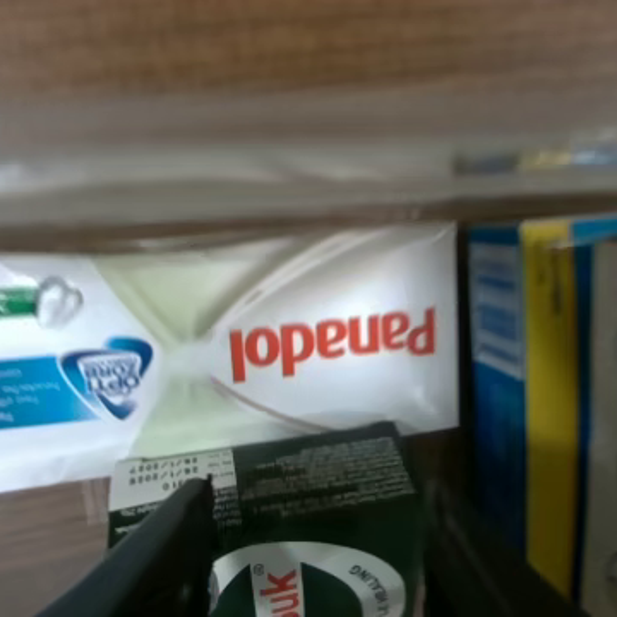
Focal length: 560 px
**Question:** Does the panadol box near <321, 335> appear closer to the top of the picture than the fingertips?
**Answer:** Yes.

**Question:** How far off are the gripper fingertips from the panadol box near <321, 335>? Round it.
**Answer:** 4 centimeters.

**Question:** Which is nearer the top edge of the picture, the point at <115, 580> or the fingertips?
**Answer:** The fingertips.

